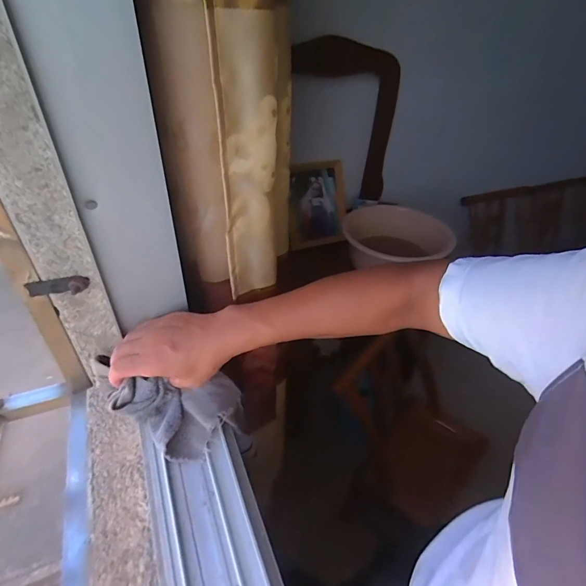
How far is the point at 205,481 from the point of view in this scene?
40.0 cm

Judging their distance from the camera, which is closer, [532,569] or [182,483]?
[532,569]

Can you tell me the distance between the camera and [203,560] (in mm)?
351

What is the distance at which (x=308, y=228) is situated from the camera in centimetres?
134.2

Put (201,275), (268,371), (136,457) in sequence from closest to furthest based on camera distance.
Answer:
(136,457) < (201,275) < (268,371)

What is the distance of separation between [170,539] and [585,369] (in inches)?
15.05

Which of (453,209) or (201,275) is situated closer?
(201,275)

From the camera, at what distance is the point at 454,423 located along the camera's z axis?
4.169 feet

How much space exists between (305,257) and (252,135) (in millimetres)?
929

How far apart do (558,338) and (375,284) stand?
0.174 meters

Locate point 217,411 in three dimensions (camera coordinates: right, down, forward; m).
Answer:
(-0.089, 0.141, 0.440)

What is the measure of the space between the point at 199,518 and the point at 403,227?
1140 millimetres

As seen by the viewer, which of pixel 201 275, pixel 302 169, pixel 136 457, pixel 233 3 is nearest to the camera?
pixel 233 3

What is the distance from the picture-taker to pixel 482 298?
0.311 meters

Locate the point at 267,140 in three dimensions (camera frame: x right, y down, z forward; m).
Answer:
(-0.031, -0.184, 0.449)

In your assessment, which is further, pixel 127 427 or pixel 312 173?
pixel 312 173

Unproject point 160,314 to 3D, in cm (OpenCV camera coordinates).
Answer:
(-16.9, 2.8, 47.2)

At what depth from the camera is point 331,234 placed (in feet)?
4.598

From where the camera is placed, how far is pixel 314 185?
1285 mm

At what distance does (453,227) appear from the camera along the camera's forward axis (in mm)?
1936

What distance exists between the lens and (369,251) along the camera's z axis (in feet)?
3.500

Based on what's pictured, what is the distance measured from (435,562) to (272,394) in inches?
17.64

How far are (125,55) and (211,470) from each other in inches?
15.94
